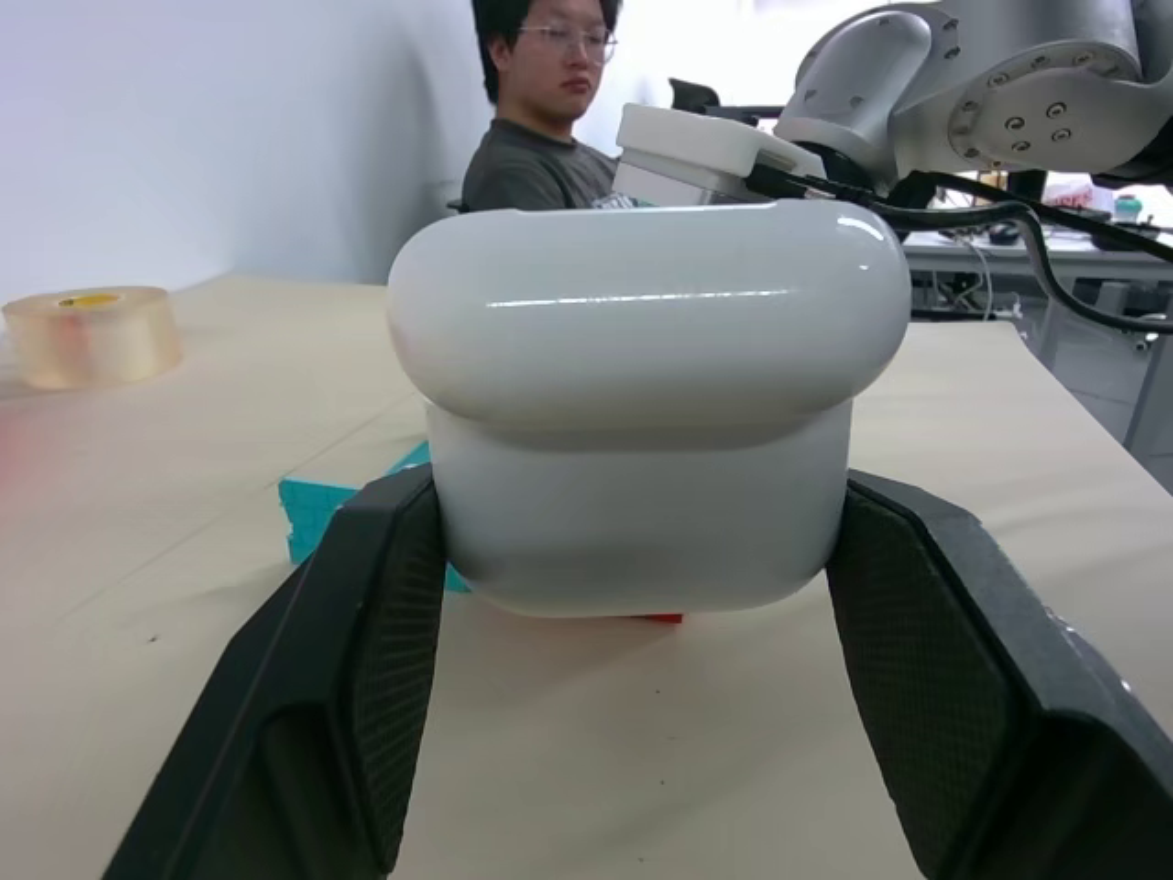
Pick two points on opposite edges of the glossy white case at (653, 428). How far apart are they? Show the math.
True span ≈ 4.8 cm
Opposite edges: (646, 210), (660, 613)
Span in pixels = sqrt((660 - 646)^2 + (613 - 210)^2) = 403 px
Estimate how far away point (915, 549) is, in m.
0.072
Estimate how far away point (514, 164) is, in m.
1.058
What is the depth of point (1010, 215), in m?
0.276
